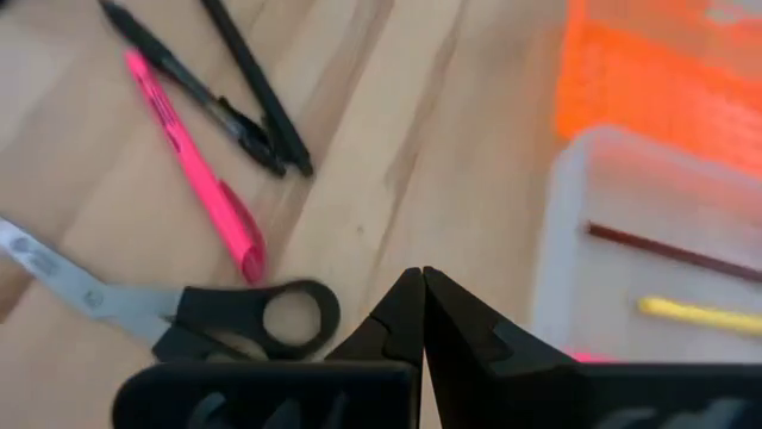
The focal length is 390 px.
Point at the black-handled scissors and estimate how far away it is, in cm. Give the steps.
Position in the image: (168, 316)
Endpoints: (41, 281), (329, 339)
Apparent size = √((329 − 41)² + (339 − 281)²) = 294 px
Actual size ≈ 12.9 cm
Distance from the camera = focal length × actual size / apparent size = 390 × 12.9 / 294 = 17.1 cm
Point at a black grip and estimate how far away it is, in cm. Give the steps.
Position in the image: (223, 310)
Endpoints: (176, 319), (339, 319)
Apparent size = 339 − 176 = 163 px
Actual size ≈ 7.3 cm
Distance from the camera = focal length × actual size / apparent size = 390 × 7.3 / 163 = 17.5 cm
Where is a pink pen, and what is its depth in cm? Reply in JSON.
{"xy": [236, 228], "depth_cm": 18.2}
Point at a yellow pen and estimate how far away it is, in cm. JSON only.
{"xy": [720, 319], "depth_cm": 21.7}
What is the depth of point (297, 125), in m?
0.212
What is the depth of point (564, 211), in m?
0.228
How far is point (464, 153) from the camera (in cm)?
22.8
